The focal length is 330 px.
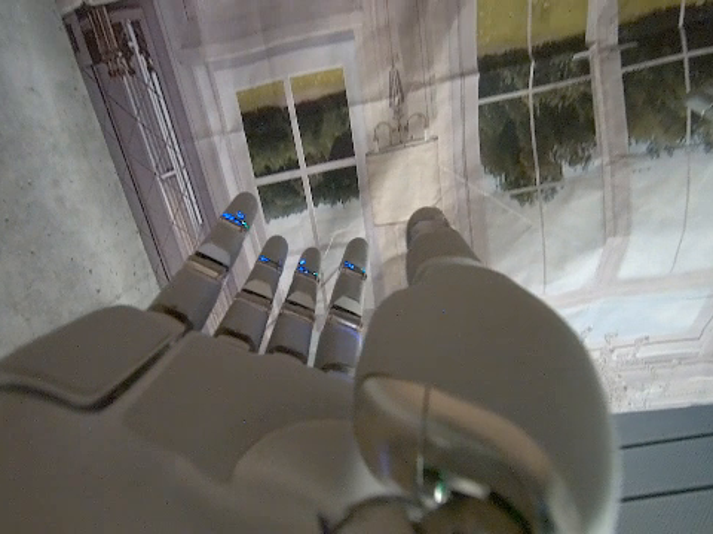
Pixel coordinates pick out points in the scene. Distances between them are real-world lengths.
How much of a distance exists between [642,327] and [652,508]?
1.01 metres

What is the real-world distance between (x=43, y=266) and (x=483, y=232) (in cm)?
65.2

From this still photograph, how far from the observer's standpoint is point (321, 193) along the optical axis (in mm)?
555

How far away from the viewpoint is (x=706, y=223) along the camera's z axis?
53.9 centimetres

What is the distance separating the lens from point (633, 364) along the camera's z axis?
670mm

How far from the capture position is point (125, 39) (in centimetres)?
43.0

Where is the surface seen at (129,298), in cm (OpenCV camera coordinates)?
(-45.3, 5.9, 61.3)

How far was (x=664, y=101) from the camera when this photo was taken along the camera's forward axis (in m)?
0.51

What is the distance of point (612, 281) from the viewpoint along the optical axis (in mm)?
570

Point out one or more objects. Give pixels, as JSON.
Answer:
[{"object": "window-print backdrop", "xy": [556, 178]}]

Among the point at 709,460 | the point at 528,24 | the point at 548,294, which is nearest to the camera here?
the point at 528,24

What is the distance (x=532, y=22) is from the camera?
49.9 centimetres

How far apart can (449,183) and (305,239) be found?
251 millimetres

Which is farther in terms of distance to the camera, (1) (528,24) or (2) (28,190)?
(1) (528,24)

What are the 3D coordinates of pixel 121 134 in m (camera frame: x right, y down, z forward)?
(-0.352, -0.183, 0.464)

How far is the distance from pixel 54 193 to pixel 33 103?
12.1 cm

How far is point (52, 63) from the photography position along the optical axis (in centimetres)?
44.2

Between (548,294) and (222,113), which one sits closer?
(222,113)
